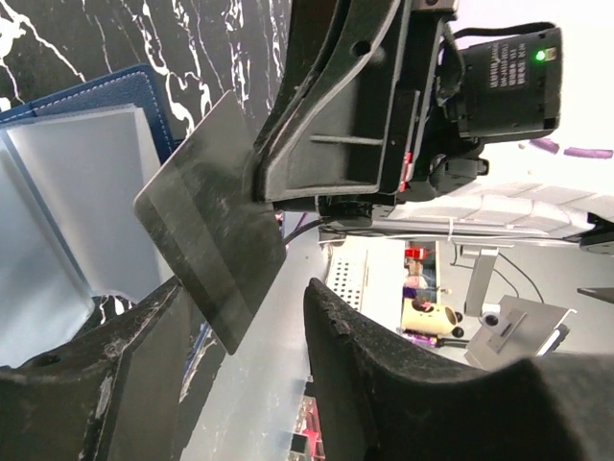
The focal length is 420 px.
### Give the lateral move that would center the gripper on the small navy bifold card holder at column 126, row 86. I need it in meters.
0.055 meters to the left

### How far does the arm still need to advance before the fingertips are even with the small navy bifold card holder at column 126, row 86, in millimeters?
89 millimeters

